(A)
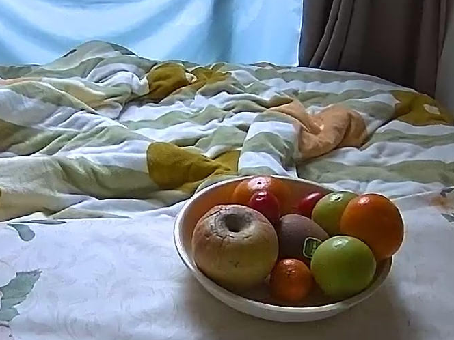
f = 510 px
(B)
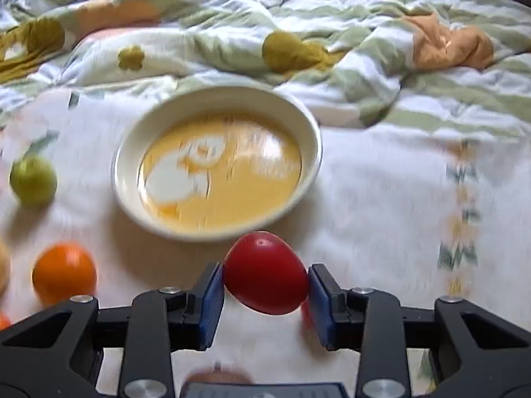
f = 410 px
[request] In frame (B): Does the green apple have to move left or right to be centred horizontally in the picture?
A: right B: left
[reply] A
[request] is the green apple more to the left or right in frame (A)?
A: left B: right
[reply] B
